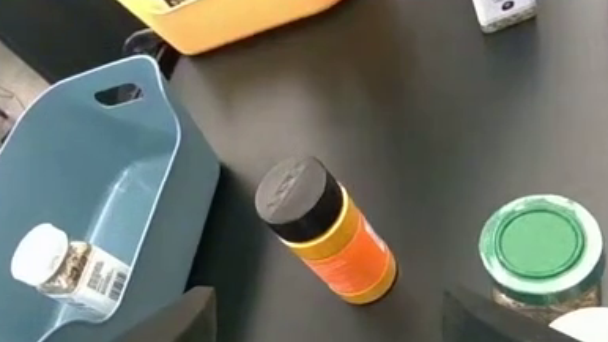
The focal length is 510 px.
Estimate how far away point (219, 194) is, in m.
0.48
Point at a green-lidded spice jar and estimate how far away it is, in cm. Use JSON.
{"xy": [539, 243], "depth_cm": 19.9}
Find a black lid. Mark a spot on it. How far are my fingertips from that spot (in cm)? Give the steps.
Where the fingertips would meet: at (330, 306), depth ≈ 11.0 cm
Black lid: at (298, 199), depth ≈ 27.0 cm
Forward = object depth - fingertip depth = 27.0 - 11.0 = 16.0 cm
Right of the fingertips ≈ -0.2 cm
Down from the fingertips ≈ -2.9 cm
Distance = √(forward² + right² + down²) = √(16.0² + (-0.2)² + (-2.9)²) = 16.3 cm
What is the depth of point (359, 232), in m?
0.30
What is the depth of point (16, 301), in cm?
46.8
